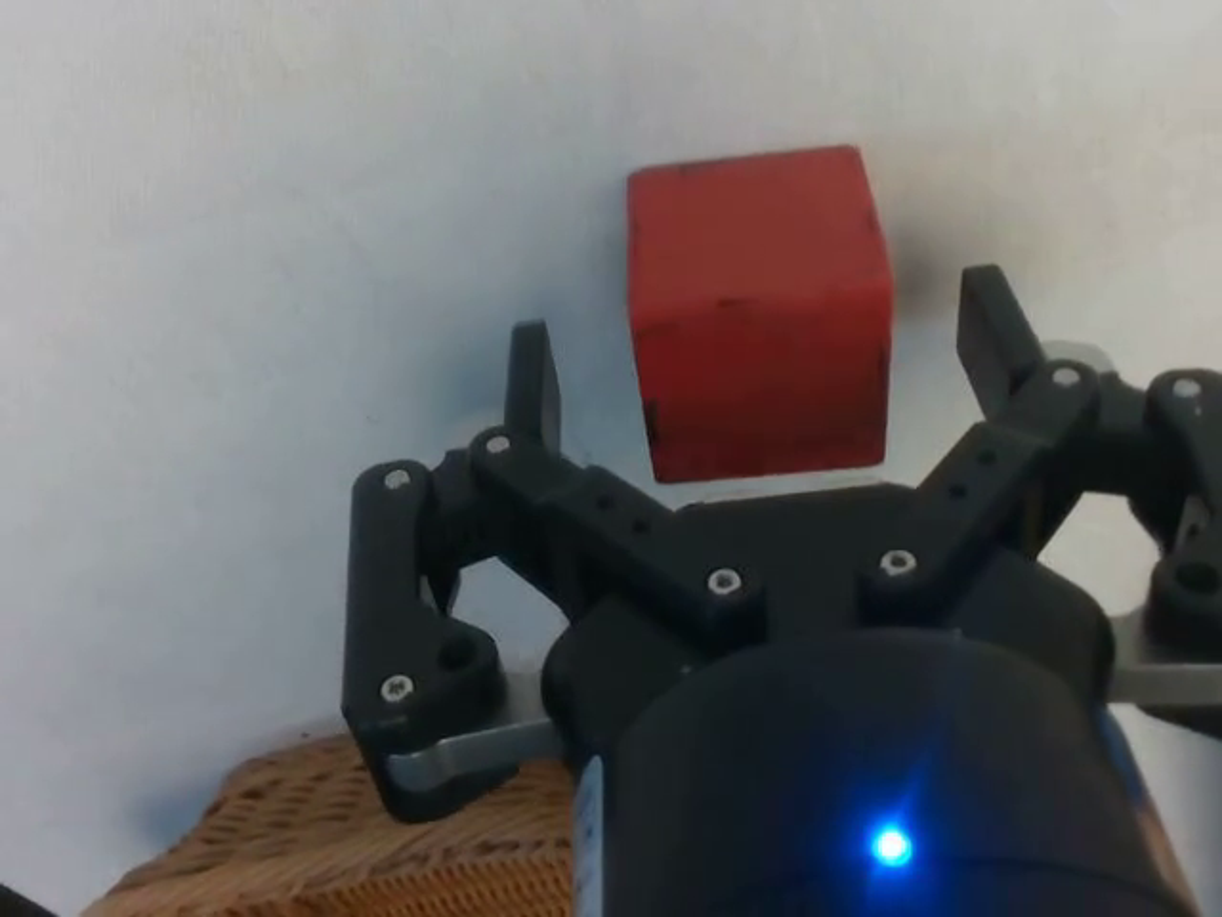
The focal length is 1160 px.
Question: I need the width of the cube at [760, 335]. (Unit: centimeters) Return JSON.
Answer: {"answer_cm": 4.6}

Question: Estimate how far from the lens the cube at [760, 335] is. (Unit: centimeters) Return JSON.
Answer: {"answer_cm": 20.8}

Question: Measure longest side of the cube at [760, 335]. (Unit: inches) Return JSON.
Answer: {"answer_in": 2.6}

